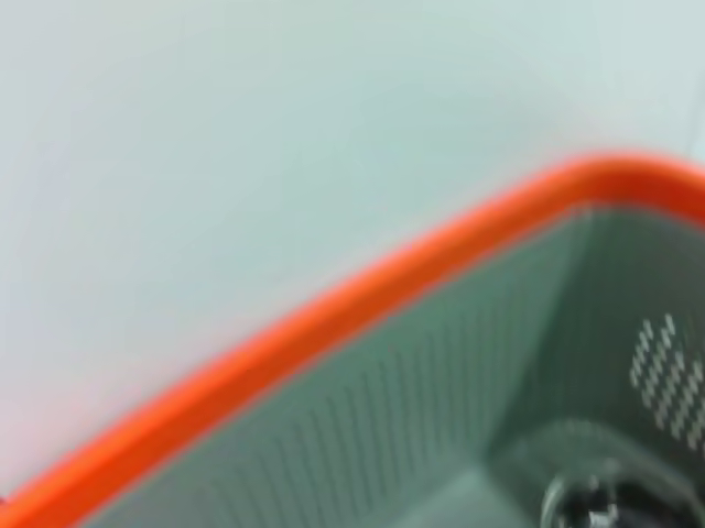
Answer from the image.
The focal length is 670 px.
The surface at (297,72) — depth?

~8.8 inches

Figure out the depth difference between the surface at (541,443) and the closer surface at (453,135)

~5.3 inches

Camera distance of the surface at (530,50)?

~10.9 inches

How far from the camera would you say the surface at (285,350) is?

~10.8 inches

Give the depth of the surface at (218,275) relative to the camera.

~9.8 inches

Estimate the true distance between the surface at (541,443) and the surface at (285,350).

~8.5 inches

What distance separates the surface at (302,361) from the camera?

~11.1 inches

